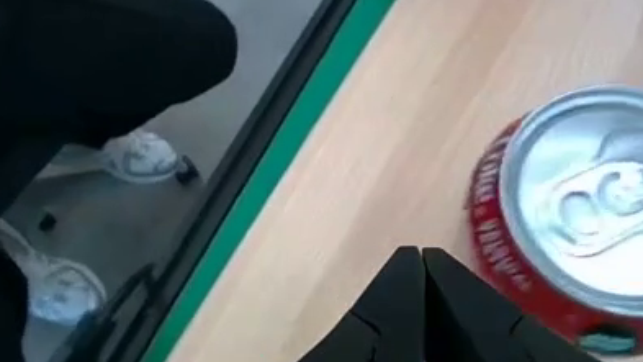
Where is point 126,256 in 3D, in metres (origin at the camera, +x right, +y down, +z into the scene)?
(-0.382, 0.149, 1.090)

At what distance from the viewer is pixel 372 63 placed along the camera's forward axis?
27.5 cm

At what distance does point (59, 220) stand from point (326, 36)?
3.206 ft

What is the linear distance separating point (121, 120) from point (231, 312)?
2.014 ft

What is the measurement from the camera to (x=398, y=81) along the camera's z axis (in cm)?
26.8

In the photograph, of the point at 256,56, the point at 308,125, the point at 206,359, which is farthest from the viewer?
the point at 256,56

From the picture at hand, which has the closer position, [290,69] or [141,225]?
[290,69]

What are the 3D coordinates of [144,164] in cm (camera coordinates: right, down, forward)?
(-33.2, -3.1, 104.3)

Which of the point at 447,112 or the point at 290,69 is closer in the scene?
the point at 447,112

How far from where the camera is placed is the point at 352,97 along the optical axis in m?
0.27

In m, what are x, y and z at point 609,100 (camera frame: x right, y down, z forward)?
(0.072, -0.020, 0.126)

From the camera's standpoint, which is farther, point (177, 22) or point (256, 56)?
point (256, 56)

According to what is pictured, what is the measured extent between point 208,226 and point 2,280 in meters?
0.56

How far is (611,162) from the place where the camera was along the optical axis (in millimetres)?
123

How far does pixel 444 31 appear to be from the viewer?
0.910 feet

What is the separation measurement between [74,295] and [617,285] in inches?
38.24

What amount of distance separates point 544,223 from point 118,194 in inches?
44.49

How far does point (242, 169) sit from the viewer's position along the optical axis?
310mm

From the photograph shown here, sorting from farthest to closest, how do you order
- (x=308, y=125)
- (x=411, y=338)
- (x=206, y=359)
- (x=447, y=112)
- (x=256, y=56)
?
(x=256, y=56) → (x=308, y=125) → (x=447, y=112) → (x=206, y=359) → (x=411, y=338)

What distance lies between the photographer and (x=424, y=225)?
23.6cm

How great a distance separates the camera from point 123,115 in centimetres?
76.8

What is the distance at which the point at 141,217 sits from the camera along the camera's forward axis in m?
1.12

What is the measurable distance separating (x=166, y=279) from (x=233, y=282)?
6.8 cm
